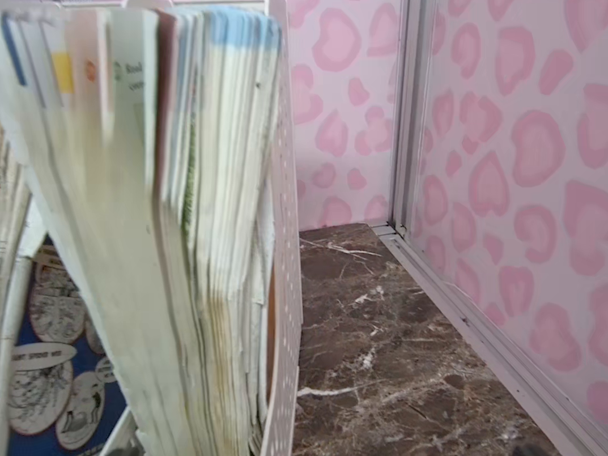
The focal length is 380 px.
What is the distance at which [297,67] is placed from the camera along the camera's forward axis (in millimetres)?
541

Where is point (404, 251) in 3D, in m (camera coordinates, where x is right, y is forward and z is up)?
(0.148, 0.548, -0.033)

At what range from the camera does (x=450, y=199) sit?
0.526 metres

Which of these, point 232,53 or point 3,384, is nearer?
point 232,53

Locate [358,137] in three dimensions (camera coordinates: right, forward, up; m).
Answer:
(0.084, 0.589, 0.128)

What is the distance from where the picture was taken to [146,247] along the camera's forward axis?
0.150 m

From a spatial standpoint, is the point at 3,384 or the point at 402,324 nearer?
the point at 3,384

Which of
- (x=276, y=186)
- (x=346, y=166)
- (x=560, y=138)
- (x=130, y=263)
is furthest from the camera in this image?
(x=346, y=166)

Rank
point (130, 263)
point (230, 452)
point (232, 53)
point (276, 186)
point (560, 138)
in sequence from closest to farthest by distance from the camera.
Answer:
point (232, 53), point (130, 263), point (276, 186), point (230, 452), point (560, 138)

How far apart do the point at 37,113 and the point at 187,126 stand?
0.050 meters

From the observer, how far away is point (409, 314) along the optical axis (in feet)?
1.325

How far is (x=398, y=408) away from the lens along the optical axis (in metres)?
0.303

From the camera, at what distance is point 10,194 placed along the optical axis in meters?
0.175

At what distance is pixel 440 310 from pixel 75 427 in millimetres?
347

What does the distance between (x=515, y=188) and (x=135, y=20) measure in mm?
406

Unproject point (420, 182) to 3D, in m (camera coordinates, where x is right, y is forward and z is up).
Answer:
(0.185, 0.600, 0.066)

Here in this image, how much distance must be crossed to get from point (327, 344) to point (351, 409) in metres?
0.075

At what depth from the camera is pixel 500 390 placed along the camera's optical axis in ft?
1.030

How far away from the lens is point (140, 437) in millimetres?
206

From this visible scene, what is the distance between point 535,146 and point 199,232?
371 mm

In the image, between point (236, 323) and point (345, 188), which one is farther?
point (345, 188)

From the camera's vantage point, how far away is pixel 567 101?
34.5cm

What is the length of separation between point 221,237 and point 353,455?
20.6 cm
